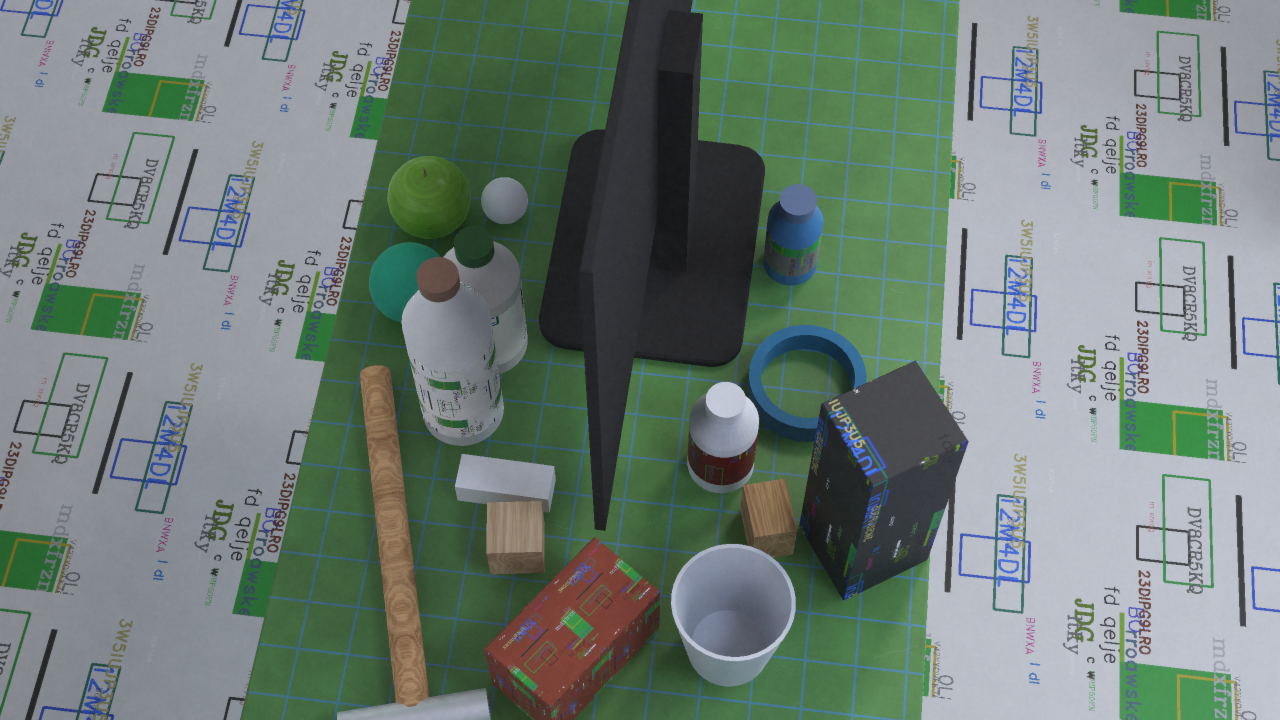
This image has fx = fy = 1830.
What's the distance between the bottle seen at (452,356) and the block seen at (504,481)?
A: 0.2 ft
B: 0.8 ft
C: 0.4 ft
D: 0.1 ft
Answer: C: 0.4 ft
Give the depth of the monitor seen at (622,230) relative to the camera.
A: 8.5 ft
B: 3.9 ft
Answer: B: 3.9 ft
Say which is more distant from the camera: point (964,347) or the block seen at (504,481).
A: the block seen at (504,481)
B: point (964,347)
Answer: B: point (964,347)
